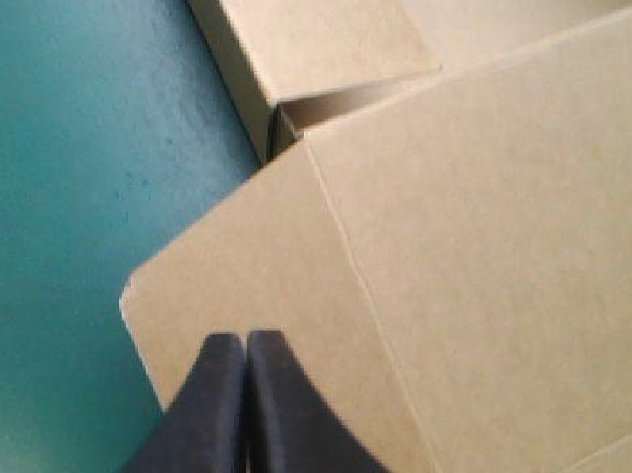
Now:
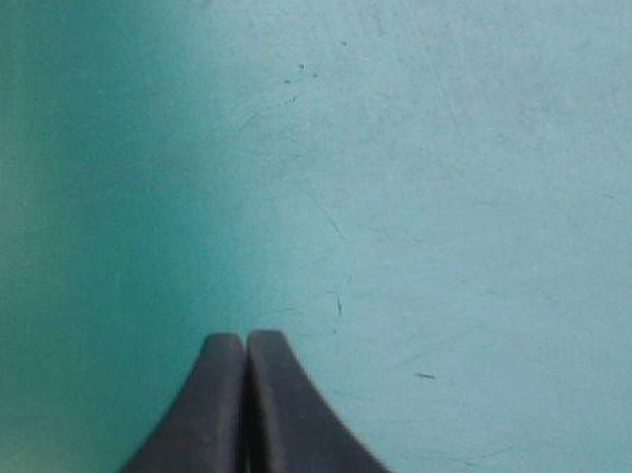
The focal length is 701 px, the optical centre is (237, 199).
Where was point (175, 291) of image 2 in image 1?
[39, 454]
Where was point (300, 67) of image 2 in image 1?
[128, 176]
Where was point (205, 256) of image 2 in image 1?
[63, 408]
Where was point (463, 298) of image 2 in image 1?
hidden
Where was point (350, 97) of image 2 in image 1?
[183, 202]
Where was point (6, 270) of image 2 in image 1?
out of view
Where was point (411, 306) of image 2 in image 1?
hidden
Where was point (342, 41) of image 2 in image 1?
[167, 139]
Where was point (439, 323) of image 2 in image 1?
hidden
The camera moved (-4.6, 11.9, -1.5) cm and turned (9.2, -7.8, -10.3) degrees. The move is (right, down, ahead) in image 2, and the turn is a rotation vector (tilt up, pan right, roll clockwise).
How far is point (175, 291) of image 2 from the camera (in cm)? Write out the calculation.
In image 1: (39, 454)
Lens distortion: small
Corrected for the turn = (39, 454) rotated by (-9.2, 7.8, 10.3) degrees = (75, 545)
Disparity in y = 545 - 291 = 254 px
Pixels from centre = 545 - 199 = 346 px
Depth = (focal length * move down - pixels from centre * move ahead) / disparity = (701 * 11.9 - 346 * (-1.5)) / 254 = (8341.9 - (-519)) / 254 = 8860.9 / 254 = 34.9 cm
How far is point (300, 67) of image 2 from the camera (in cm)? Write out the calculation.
In image 1: (128, 176)
Lens distortion: small
Corrected for the turn = (128, 176) rotated by (-9.2, 7.8, 10.3) degrees = (219, 278)
Disparity in y = 278 - 67 = 211 px
Pixels from centre = 278 - 199 = 79 px
Depth = (focal length * move down - pixels from centre * move ahead) / disparity = (701 * 11.9 - 79 * (-1.5)) / 211 = (8341.9 - (-118.5)) / 211 = 8460.4 / 211 = 40.1 cm
